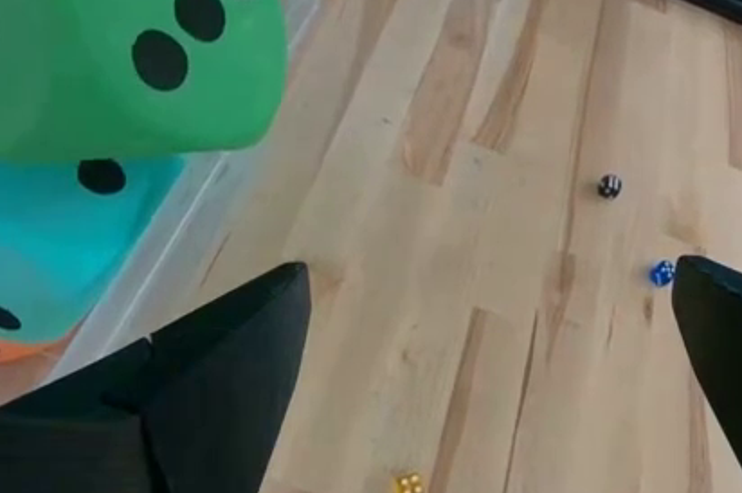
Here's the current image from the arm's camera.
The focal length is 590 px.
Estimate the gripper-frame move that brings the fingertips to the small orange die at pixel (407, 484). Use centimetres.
left by 3.4; down by 21.4; forward by 15.5
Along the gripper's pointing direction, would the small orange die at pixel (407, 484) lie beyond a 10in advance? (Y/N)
N
